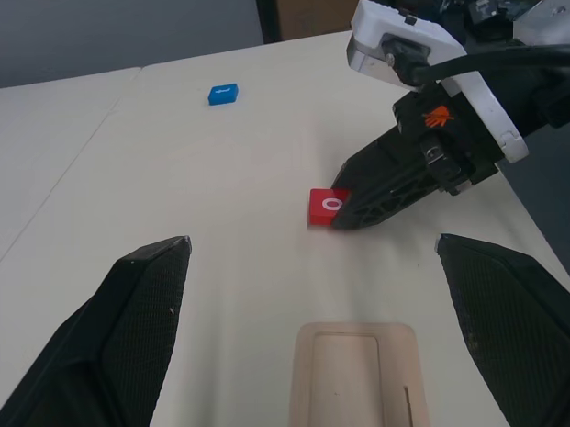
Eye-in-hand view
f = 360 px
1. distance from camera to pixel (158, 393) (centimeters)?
7.7 cm
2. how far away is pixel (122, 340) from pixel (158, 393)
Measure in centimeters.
2.1 cm
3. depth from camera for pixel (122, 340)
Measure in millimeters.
63 mm
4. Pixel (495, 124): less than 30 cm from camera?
Yep
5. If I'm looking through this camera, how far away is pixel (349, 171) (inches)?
9.8 in
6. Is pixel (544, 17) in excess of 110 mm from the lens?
Yep
